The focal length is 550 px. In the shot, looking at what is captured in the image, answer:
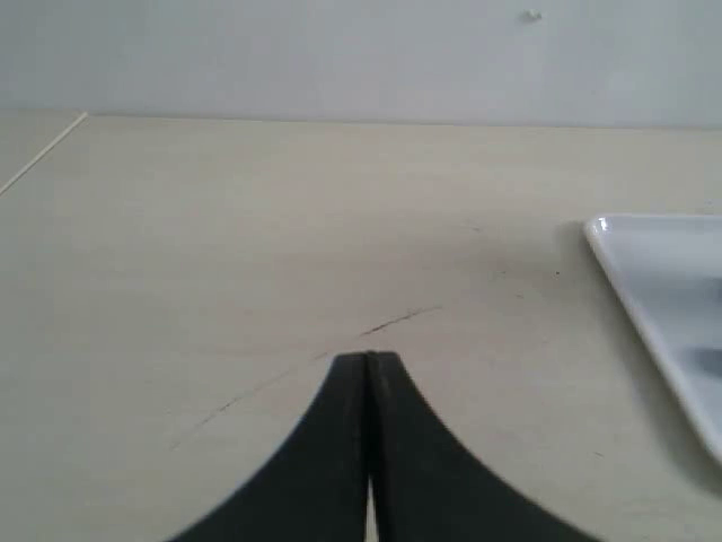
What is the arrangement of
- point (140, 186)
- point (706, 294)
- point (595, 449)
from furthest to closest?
point (140, 186), point (706, 294), point (595, 449)

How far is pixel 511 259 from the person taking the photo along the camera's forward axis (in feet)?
1.477

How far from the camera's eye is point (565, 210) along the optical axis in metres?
0.514

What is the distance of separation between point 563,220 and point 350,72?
31.0cm

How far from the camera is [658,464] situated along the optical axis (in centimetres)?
29.9

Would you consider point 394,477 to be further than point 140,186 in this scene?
No

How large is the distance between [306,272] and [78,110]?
0.454m

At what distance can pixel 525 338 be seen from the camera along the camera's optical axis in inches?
14.82

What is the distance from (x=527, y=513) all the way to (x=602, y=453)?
11.03 inches

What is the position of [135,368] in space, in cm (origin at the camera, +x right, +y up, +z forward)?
(-14.1, -7.7, 35.2)

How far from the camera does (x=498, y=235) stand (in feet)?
1.574

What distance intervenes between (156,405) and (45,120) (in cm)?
50.6

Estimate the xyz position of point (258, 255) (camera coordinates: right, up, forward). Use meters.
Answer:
(-0.082, -0.008, 0.452)

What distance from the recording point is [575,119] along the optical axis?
0.680 m

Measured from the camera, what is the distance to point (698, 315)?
39.4 centimetres

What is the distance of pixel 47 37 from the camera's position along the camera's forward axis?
65.1 cm

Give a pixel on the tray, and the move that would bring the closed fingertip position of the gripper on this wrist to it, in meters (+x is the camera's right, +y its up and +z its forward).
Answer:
(650,265), offset (0.228, 0.016, 0.321)

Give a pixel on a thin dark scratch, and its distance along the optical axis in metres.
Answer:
(384,325), 0.385 metres

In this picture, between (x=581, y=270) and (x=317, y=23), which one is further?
(x=317, y=23)
